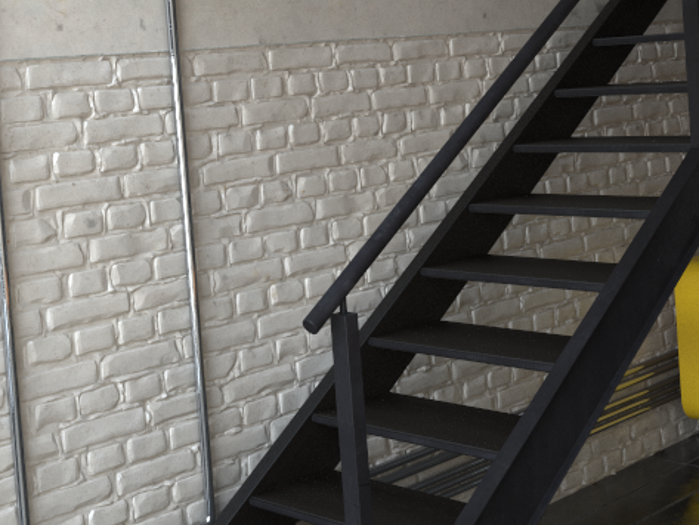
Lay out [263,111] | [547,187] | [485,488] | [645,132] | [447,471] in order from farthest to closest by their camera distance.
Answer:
[645,132] → [547,187] → [447,471] → [263,111] → [485,488]

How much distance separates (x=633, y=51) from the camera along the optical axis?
203 inches

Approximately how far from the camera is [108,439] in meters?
3.50

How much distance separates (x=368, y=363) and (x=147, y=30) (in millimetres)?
1155

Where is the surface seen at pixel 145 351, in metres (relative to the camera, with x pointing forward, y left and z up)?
(3.56, 0.55, -0.24)

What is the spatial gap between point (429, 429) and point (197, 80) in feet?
3.75

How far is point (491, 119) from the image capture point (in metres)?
4.55

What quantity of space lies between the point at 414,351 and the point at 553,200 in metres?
0.72

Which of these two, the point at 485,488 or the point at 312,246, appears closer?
the point at 485,488

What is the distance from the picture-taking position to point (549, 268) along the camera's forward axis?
3826 mm

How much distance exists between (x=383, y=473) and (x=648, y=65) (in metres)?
2.06

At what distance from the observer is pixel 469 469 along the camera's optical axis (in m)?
4.58

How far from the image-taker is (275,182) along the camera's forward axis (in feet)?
12.6

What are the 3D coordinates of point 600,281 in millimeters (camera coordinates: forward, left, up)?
(3561, -676, -49)

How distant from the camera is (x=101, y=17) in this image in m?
3.38

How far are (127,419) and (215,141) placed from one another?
80 cm

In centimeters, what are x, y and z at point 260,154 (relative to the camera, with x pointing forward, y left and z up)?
(381, 26, 32)

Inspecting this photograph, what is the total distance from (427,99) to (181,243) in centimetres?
111

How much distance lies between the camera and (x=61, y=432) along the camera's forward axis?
11.2ft

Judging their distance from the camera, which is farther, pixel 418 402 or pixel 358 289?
pixel 358 289

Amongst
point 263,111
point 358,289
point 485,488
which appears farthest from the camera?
point 358,289

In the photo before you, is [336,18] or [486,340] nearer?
[486,340]

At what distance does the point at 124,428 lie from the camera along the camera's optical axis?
353cm
